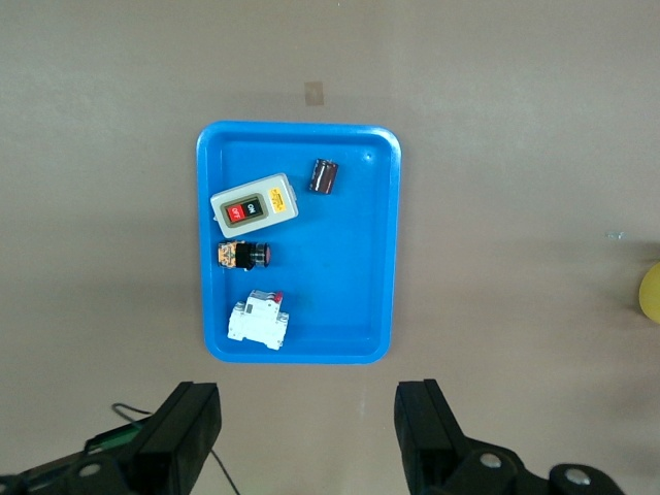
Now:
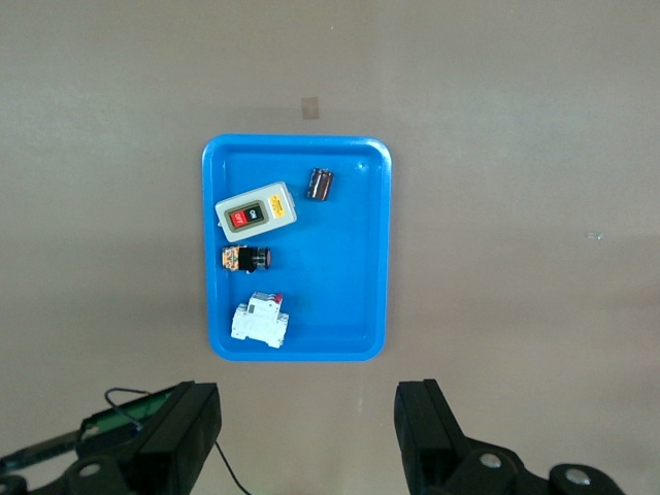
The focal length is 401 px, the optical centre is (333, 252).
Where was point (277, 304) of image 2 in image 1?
[277, 304]
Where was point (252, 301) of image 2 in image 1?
[249, 300]
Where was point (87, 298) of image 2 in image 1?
[75, 295]
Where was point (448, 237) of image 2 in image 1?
[459, 234]
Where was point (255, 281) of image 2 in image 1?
[253, 278]
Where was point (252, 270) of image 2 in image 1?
[250, 268]
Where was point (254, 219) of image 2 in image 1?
[252, 213]
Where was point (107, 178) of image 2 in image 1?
[95, 167]
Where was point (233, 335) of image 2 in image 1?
[230, 336]
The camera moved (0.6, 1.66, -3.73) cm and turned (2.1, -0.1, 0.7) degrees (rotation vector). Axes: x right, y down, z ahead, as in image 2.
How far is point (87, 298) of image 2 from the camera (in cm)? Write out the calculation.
Same point in image 1: (75, 295)
Lens distortion: small
With the camera's turn undone = (75, 295) rotated by (-2.1, 0.1, -0.7) degrees = (75, 313)
Parallax in y = 313 - 298 = 15 px
Pixels from centre = 313 - 252 = 61 px
Depth = (focal length · move down - pixels from centre · move ahead) / parallax = (401 · 1.66 - 61 · (-3.73)) / 15 = (665.66 - (-227.53)) / 15 = 893.19 / 15 = 59.5 cm
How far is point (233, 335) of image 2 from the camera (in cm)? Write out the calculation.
Same point in image 1: (230, 336)
Lens distortion: small
With the camera's turn undone = (230, 336) rotated by (-2.1, 0.1, -0.7) degrees = (231, 353)
Parallax in y = 353 - 335 = 18 px
Pixels from centre = 353 - 252 = 101 px
Depth = (focal length · move down - pixels from centre · move ahead) / parallax = (401 · 1.66 - 101 · (-3.73)) / 18 = (665.66 - (-376.73)) / 18 = 1042.39 / 18 = 57.9 cm
